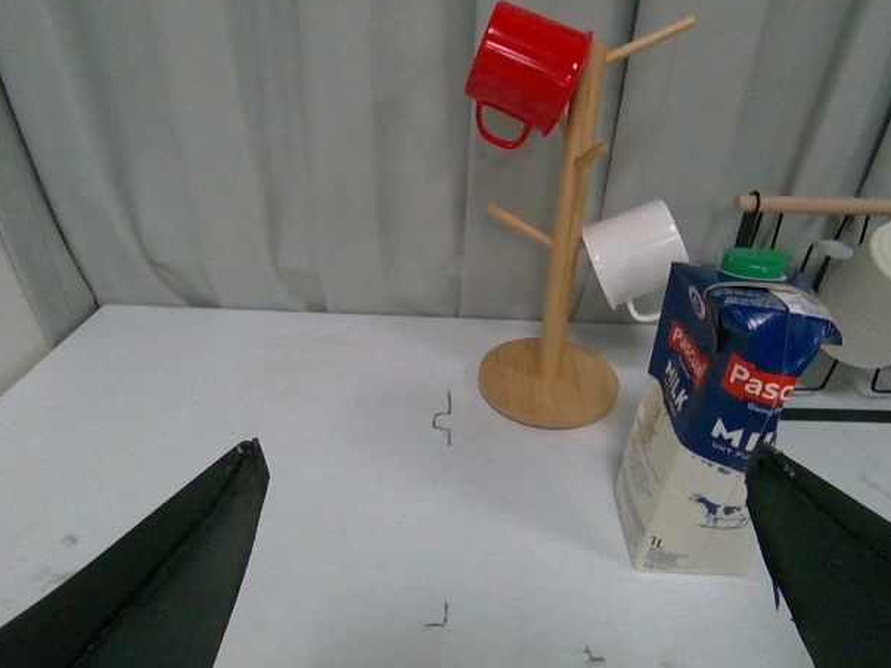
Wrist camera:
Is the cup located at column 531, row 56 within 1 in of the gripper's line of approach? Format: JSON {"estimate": false}
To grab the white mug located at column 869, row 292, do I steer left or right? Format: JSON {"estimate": "right"}
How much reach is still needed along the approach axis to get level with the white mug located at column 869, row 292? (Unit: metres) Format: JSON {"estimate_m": 0.303}
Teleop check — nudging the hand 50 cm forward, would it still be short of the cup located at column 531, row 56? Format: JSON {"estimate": false}
